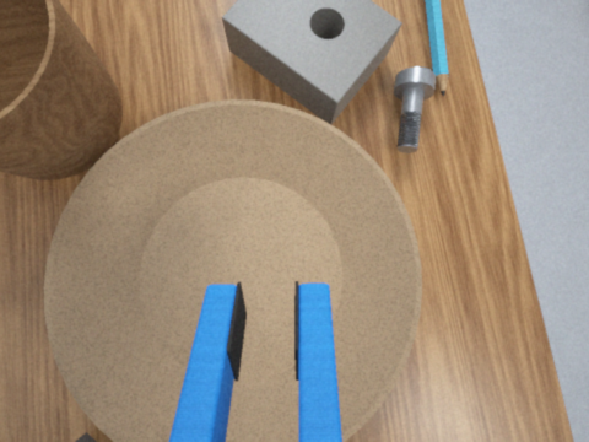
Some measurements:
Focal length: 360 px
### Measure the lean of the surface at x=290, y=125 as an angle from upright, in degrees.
Approx. 56°

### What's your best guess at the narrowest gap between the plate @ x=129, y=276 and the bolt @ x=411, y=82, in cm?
Approx. 2.4cm

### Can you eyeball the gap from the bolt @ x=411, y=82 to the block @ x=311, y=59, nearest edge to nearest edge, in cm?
Approx. 1.3cm

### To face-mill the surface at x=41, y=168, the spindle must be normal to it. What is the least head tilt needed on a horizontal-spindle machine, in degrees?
Approx. 5°

